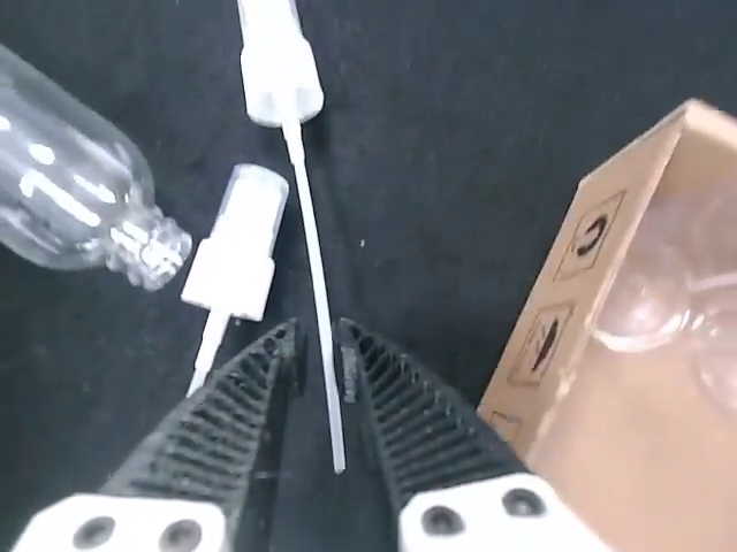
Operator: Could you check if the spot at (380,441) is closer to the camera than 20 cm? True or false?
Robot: true
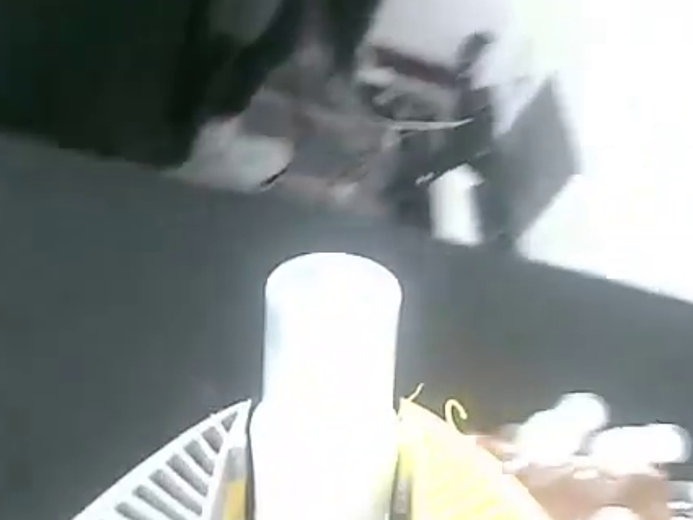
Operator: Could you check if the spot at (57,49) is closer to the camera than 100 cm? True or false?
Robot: true
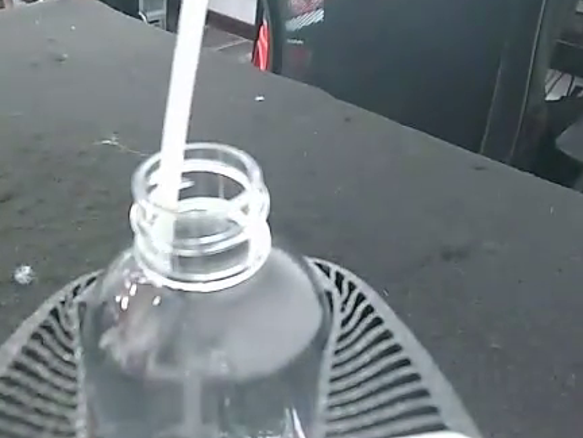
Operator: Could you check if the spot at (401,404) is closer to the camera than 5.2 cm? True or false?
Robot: false
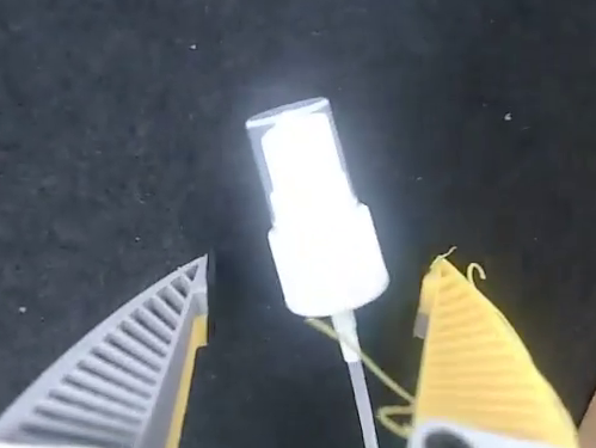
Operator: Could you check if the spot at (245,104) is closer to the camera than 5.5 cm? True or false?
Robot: false
